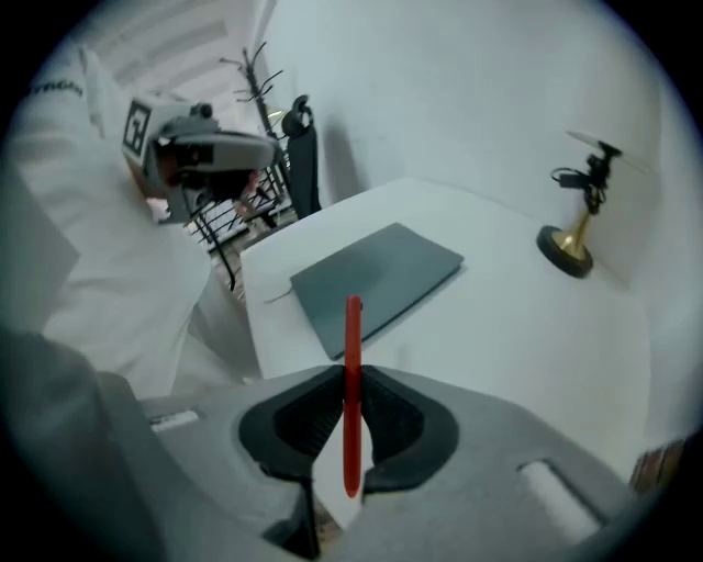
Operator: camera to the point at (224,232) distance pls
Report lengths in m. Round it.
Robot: 2.49 metres.
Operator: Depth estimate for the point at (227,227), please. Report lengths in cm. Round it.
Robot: 248 centimetres.
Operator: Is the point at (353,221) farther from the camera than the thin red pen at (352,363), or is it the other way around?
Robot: The point at (353,221).
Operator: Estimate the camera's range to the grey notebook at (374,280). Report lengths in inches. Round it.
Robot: 9 inches.
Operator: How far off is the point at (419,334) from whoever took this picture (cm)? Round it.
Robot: 17 centimetres.
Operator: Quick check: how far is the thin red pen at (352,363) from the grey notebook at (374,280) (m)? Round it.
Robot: 0.13 metres.
